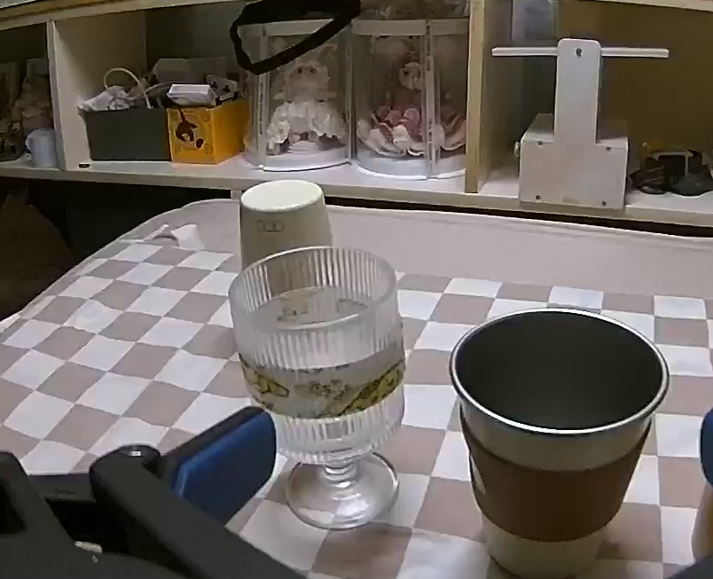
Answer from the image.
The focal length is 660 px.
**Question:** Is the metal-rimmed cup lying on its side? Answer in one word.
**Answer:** No

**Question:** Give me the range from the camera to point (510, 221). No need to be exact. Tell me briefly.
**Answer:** About 776 mm.

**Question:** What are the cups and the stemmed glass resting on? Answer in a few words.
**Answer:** A table with a checkered cloth

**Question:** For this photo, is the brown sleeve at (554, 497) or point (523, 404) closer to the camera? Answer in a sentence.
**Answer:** The brown sleeve at (554, 497) is in front.

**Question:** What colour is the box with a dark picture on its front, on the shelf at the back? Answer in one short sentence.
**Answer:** The box is yellow-orange.

